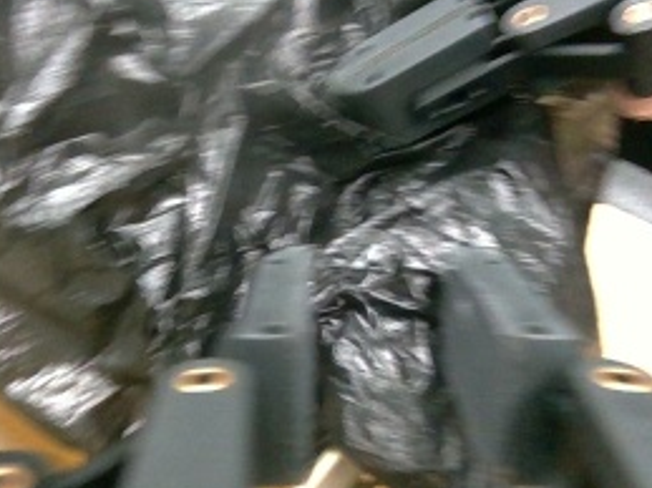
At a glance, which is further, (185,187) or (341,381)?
(185,187)

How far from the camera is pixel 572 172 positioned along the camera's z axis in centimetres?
12.6

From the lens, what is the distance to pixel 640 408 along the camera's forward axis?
0.062 m

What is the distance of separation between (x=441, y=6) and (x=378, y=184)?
0.046m

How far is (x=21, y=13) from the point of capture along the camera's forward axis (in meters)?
0.131

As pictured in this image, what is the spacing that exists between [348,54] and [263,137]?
0.031 meters

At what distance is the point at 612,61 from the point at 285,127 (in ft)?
0.247

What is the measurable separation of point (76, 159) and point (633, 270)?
19.41 inches

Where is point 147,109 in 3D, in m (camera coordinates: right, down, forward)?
(-0.045, -0.034, 0.138)

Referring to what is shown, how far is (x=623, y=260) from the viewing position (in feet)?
1.632

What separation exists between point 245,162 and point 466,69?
0.058m

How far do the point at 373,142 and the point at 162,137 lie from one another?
0.174 feet

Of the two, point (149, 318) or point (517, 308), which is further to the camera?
point (149, 318)

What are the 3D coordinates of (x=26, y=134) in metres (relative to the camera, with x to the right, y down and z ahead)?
(-0.072, -0.026, 0.132)

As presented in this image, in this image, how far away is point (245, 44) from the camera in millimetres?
135

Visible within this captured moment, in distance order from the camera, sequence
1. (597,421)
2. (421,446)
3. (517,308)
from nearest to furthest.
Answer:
1. (597,421)
2. (517,308)
3. (421,446)

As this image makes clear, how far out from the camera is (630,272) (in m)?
0.488

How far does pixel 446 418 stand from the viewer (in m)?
0.107

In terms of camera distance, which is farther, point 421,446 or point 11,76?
point 11,76

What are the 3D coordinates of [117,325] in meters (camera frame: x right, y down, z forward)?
(-0.053, 0.021, 0.137)

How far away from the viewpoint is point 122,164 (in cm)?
13.6

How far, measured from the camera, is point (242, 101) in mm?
136

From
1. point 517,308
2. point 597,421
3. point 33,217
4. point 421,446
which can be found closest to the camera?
point 597,421
